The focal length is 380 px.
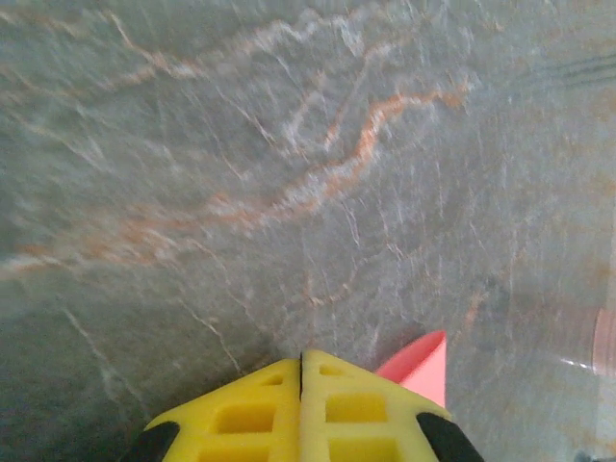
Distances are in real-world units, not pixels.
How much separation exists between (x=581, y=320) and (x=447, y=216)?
1.241ft

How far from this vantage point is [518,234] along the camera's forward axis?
22.9 centimetres

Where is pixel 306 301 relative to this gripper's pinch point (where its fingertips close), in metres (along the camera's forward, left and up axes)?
(0.006, 0.000, 0.016)

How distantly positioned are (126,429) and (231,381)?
2.3 centimetres

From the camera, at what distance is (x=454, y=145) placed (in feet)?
0.515

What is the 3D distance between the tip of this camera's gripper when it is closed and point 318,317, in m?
0.015

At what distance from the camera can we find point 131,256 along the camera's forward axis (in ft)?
0.218

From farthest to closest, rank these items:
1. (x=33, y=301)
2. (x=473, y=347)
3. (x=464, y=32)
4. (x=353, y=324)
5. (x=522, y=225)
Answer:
(x=522, y=225)
(x=473, y=347)
(x=464, y=32)
(x=353, y=324)
(x=33, y=301)

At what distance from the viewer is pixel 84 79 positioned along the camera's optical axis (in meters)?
0.060

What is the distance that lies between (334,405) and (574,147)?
0.365 metres

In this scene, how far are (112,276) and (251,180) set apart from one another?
35 millimetres

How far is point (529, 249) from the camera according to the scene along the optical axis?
24.8 centimetres

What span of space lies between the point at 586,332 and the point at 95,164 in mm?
559

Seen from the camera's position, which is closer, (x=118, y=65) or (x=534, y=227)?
(x=118, y=65)

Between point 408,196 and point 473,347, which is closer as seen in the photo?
point 408,196

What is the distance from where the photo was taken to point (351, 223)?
111mm

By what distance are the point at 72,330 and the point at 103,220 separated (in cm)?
1.8

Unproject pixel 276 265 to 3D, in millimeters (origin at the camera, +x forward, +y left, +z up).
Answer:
(91, 6, -8)

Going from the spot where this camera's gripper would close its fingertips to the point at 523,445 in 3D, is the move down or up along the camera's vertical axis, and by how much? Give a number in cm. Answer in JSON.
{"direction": "down", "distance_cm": 11.9}

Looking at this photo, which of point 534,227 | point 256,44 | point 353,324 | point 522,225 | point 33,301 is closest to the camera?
point 33,301

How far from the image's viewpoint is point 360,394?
0.230 ft

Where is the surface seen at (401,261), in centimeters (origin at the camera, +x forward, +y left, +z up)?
(13.2, -3.4, -1.0)

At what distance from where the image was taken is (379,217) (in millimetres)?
121

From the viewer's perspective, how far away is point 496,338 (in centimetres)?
21.1

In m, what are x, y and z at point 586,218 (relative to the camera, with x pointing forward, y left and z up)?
(0.403, -0.305, 0.015)

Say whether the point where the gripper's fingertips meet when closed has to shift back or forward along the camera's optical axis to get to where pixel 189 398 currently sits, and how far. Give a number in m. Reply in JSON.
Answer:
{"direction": "back", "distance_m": 0.017}

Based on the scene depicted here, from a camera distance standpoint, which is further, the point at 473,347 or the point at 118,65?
the point at 473,347
